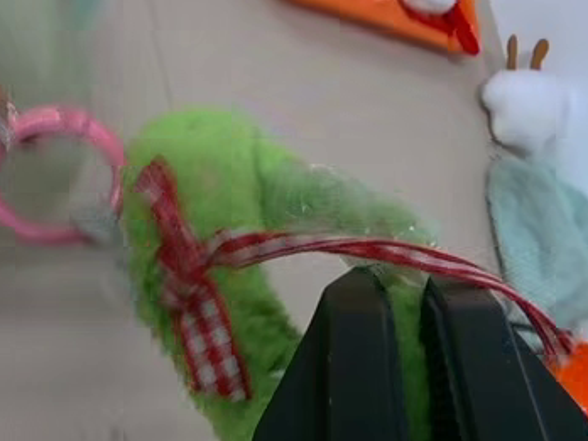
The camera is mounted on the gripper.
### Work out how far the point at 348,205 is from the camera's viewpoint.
107mm

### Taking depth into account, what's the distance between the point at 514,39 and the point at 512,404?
583mm

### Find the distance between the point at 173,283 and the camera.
110mm

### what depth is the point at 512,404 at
65mm

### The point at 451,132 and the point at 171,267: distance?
457mm

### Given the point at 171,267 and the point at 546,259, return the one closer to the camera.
the point at 171,267

